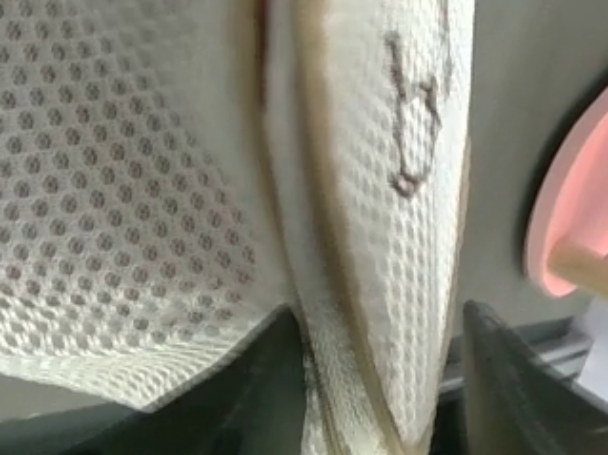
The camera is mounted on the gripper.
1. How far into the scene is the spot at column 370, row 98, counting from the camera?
roughly 5.2 inches
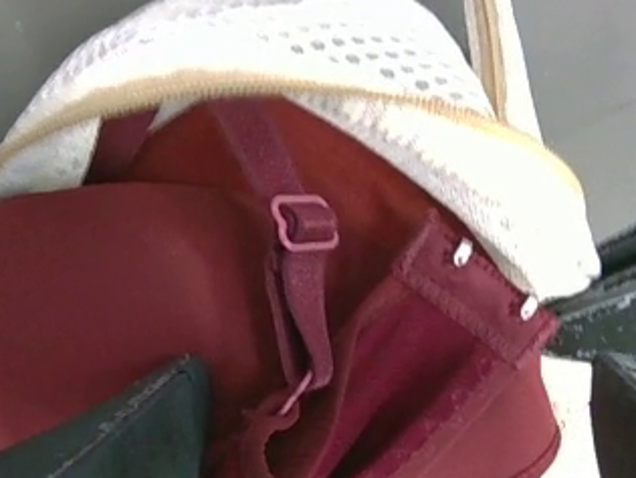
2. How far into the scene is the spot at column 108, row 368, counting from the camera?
roughly 6.1 inches
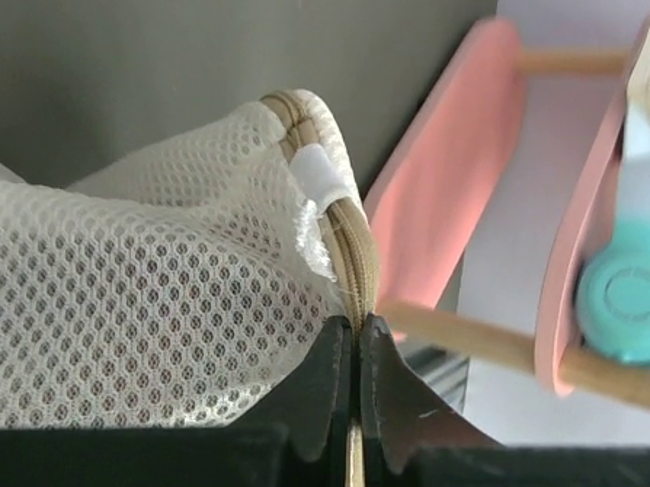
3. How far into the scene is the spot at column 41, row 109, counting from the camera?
roughly 11.1 inches
